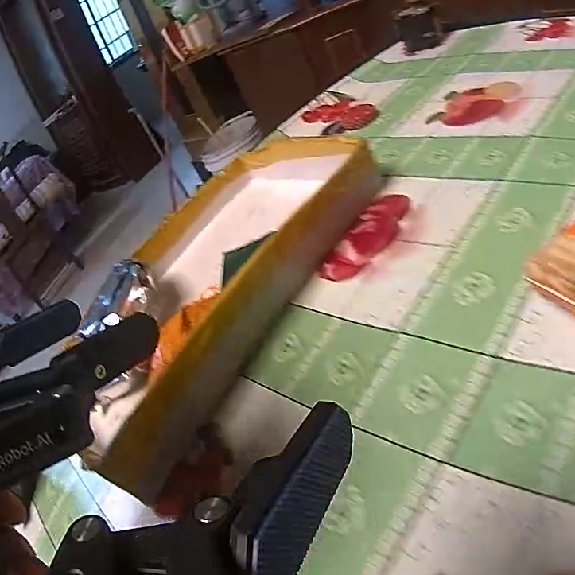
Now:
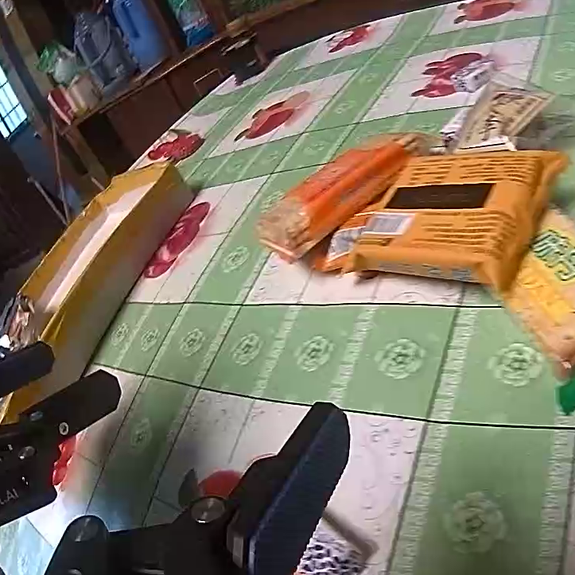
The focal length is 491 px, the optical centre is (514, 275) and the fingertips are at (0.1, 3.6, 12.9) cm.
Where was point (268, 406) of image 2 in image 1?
[566, 509]
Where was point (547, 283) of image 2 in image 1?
out of view
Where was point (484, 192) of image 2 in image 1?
out of view
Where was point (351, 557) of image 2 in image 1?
out of view
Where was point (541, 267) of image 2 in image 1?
out of view
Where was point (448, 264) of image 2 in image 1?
out of view
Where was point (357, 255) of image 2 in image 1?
out of view
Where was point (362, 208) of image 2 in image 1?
out of view
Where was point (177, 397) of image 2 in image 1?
[406, 468]
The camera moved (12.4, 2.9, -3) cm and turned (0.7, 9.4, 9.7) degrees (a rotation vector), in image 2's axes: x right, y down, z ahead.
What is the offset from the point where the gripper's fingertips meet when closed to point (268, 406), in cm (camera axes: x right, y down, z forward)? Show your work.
Match in image 1: (566, 509)
Lens distortion: too large to triangulate
Depth ≈ 20.7 cm
Right of the camera ≈ -11.7 cm
Down from the camera ≈ 6.2 cm
Offset = (right, down, depth) - fingertips = (-11.7, 6.2, 20.7) - (0.1, 3.6, 12.9) = (-11.8, 2.6, 7.8) cm
Between the fingers? no
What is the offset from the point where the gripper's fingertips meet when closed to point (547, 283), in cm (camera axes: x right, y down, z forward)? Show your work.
Match in image 1: out of view, so can't triangulate
Depth ≈ 19.8 cm
Right of the camera = (x - centre x) * depth / focal length = (547 - 514) * 19.8 / 491 = 1.3 cm
Down from the camera = (y - centre y) * depth / focal length = (283 - 275) * 19.8 / 491 = 0.3 cm
Offset = (right, down, depth) - fingertips = (1.3, 0.3, 19.8) - (0.1, 3.6, 12.9) = (1.2, -3.3, 6.9) cm
Between the fingers? no
